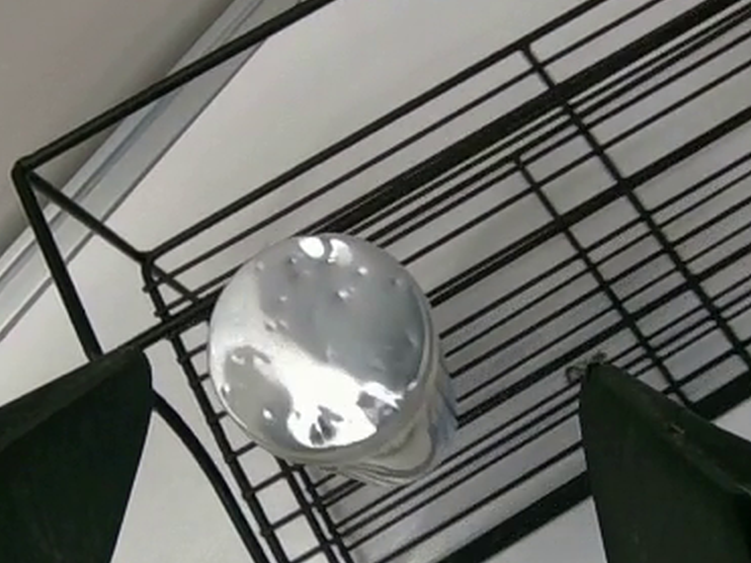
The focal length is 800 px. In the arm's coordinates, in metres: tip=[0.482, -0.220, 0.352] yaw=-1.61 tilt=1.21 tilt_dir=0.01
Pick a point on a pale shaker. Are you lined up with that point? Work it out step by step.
Pale shaker: pixel (332, 359)
Spot straight below the gripper: (394, 418)
Offset right in the picture ≈ -0.015 m
Offset up in the picture ≈ 0.014 m
Picture right, in the arm's axes = (cos(yaw), sin(yaw)) = (cos(-1.61), sin(-1.61)) = (-0.039, -0.999)
Picture up, in the arm's axes = (-sin(yaw), cos(yaw)) = (0.999, -0.039)
Move = offset right × picture right + offset up × picture up = -0.015 × (-0.039, -0.999) + 0.014 × (0.999, -0.039) = (0.015, 0.014) m
Goal = tip + move = (0.482, -0.220) + (0.015, 0.014) = (0.497, -0.206) m
Length of the move = √(0.015² + 0.014²) = 0.021 m
Lined up (within 0.02 m)? 0.021 ≥ 0.02, so no
